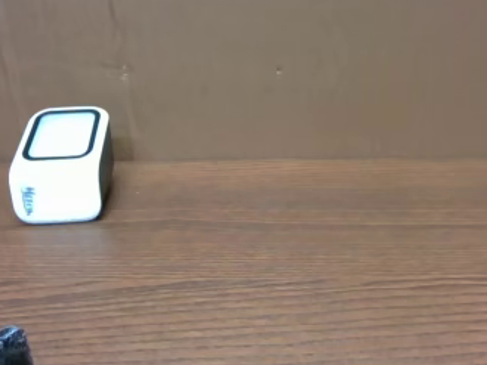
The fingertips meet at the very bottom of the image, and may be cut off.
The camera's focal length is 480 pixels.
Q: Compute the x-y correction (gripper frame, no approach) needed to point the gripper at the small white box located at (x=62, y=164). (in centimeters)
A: left by 20.3; down by 11.7
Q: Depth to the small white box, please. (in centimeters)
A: 48.5
